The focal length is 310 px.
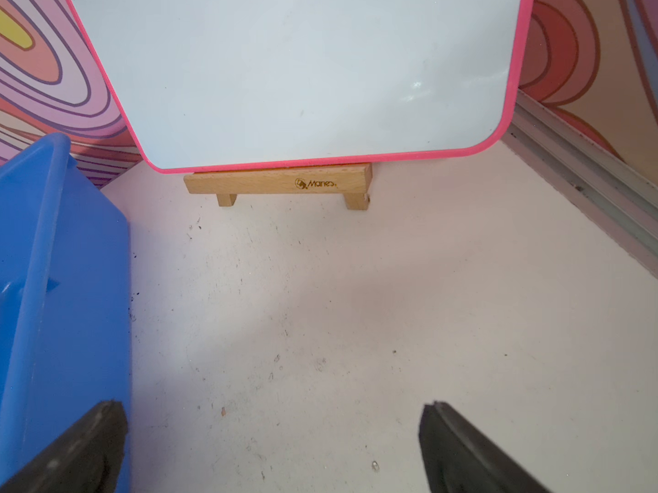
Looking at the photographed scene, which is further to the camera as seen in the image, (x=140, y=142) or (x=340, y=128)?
(x=140, y=142)

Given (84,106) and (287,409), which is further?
(84,106)

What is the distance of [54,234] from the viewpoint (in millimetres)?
236

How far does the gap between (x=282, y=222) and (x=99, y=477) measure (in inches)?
10.57

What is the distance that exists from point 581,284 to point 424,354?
113mm

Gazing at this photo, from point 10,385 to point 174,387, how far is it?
130 mm

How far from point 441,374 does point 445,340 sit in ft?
0.074

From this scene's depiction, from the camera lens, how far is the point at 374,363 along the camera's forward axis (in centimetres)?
24.9

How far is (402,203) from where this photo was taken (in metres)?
0.304

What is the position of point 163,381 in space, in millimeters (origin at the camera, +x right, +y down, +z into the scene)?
(-165, 126, 283)

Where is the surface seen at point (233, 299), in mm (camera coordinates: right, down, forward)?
(-100, 51, 303)

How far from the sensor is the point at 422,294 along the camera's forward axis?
0.264m

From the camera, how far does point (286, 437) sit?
9.44 inches

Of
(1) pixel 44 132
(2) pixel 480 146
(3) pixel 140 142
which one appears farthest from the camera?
(1) pixel 44 132

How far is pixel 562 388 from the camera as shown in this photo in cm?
22.1

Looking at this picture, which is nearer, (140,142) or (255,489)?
(255,489)

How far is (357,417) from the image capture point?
0.774 feet

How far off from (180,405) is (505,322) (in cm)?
27.7

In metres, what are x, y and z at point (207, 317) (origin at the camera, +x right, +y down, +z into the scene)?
(-0.126, 0.069, 0.301)

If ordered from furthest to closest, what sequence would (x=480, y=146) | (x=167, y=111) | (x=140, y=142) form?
(x=140, y=142) > (x=167, y=111) > (x=480, y=146)

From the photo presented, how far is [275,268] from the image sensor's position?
0.307 meters

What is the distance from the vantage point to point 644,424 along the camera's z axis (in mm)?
207

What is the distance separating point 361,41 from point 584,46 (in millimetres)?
214
